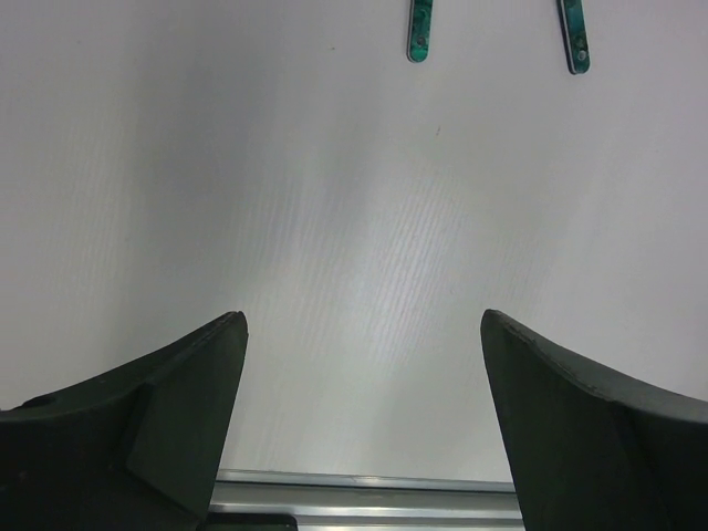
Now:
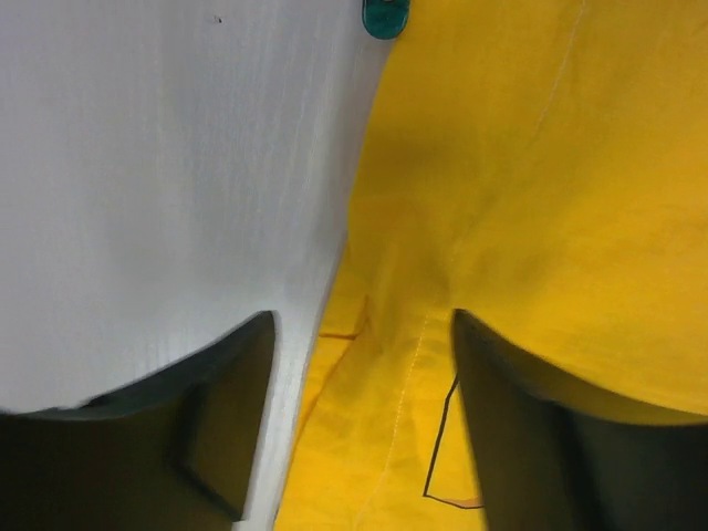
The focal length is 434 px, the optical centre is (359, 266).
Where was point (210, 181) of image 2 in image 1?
[316, 124]
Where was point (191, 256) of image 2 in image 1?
[297, 168]
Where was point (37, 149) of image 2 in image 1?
[225, 102]
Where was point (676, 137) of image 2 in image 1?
[520, 110]
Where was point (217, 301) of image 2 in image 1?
[306, 199]
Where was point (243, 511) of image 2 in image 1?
on the gripper
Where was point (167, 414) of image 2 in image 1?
on the gripper
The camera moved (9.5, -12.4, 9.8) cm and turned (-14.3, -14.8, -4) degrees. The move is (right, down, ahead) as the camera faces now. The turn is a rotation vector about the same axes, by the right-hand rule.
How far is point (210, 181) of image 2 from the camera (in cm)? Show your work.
In image 1: (316, 124)
Lens distortion: small
Without the rotation = (316, 124) rotated by (14.3, 14.8, 4) degrees = (447, -12)
Shift in x = 447 - 210 = 237 px
Pixels from centre = 447 - 359 = 88 px
Depth = (focal length * move right - pixels from centre * move ahead) / shift = (434 * 9.5 - 88 * 9.8) / 237 = (4123 - 862.4) / 237 = 3260.6 / 237 = 13.8 cm
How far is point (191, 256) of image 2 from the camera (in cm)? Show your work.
In image 1: (297, 168)
Lens distortion: small
Without the rotation = (297, 168) rotated by (14.3, 14.8, 4) degrees = (421, 44)
Shift in x = 421 - 191 = 230 px
Pixels from centre = 421 - 359 = 62 px
Depth = (focal length * move right - pixels from centre * move ahead) / shift = (434 * 9.5 - 62 * 9.8) / 230 = (4123 - 607.6) / 230 = 3515.4 / 230 = 15.3 cm
